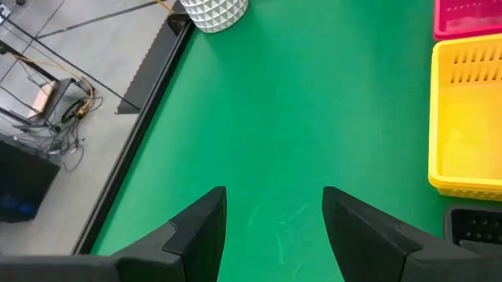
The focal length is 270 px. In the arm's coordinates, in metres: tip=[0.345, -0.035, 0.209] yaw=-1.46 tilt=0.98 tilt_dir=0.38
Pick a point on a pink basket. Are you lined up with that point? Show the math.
Pink basket: pixel (467, 18)
Where the gripper would land if lowered vertically: (339, 279)
Gap right in the picture ≈ 0.186 m
Gap up in the picture ≈ 0.238 m
Picture right, in the arm's axes = (cos(yaw), sin(yaw)) = (cos(-1.46), sin(-1.46)) = (0.111, -0.994)
Picture up, in the arm's axes = (-sin(yaw), cos(yaw)) = (0.994, 0.111)
Move = gap right × picture right + gap up × picture up = 0.186 × (0.111, -0.994) + 0.238 × (0.994, 0.111) = (0.257, -0.158) m
Goal = tip + move = (0.345, -0.035) + (0.257, -0.158) = (0.602, -0.193) m
Length of the move = √(0.257² + (-0.158)²) = 0.302 m
Lined up (within 0.02 m)? 0.302 ≥ 0.02, so no
